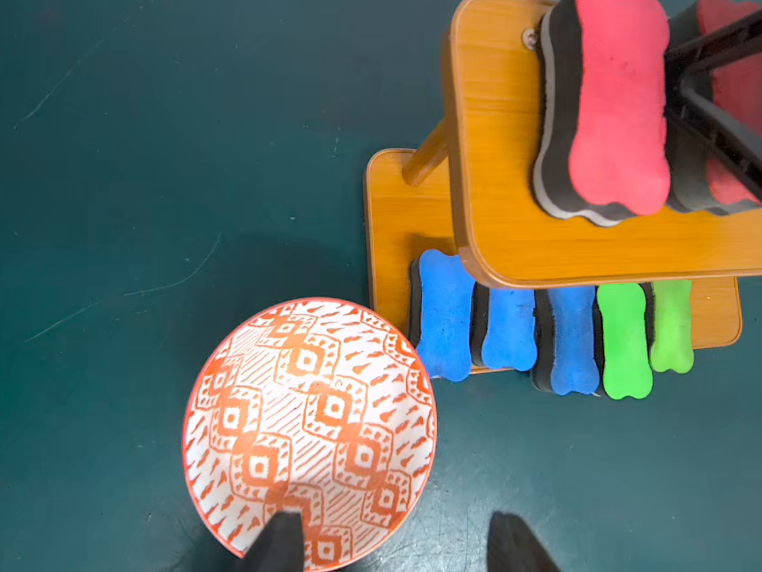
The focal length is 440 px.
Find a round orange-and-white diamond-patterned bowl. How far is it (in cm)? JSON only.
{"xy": [309, 422], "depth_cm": 24.8}
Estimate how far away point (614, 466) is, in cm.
31.3
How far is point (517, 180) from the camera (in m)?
0.148
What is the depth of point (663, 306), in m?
0.293
